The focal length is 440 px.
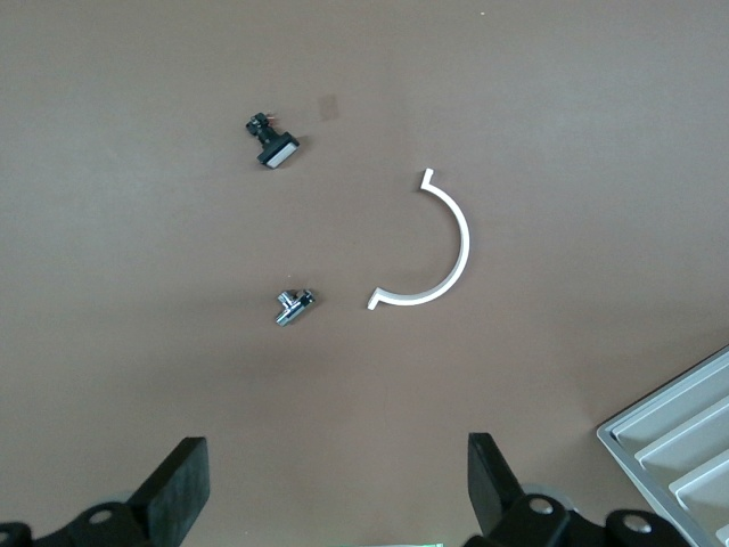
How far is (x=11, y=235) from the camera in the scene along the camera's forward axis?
2.012 feet

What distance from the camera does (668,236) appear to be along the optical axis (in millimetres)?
561

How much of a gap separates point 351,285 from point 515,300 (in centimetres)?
22.0

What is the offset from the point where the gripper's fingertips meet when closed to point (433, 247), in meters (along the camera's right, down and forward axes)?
(0.096, -0.103, 0.418)

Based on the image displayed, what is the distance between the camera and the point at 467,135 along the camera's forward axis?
553 millimetres

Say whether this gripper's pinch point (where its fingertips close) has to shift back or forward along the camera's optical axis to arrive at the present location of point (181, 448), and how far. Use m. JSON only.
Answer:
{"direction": "back", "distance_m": 0.026}

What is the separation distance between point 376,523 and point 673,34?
760 mm

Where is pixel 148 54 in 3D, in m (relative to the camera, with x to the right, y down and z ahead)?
(-0.280, -0.286, 0.558)

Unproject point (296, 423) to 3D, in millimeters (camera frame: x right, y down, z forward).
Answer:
(-104, 210, 641)

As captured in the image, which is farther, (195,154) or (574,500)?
(574,500)

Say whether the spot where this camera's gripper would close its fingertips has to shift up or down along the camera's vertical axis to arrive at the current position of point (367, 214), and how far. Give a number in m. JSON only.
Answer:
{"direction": "up", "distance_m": 0.146}

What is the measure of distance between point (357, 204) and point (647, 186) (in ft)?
1.21

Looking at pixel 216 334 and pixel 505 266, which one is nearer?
pixel 505 266

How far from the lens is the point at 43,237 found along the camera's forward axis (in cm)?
61.1

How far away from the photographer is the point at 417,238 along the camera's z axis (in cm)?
58.1

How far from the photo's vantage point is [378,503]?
658 millimetres

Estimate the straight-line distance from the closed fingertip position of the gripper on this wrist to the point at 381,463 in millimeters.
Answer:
525

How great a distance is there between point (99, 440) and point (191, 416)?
6.11 inches

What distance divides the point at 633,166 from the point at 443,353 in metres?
0.34

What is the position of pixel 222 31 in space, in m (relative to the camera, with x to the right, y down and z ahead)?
(-0.182, -0.309, 0.547)

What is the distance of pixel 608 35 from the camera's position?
52.2 centimetres

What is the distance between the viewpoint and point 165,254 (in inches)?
23.84

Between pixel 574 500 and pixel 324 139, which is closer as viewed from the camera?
pixel 324 139

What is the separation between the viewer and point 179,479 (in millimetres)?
128

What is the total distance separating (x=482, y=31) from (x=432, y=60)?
0.223 feet
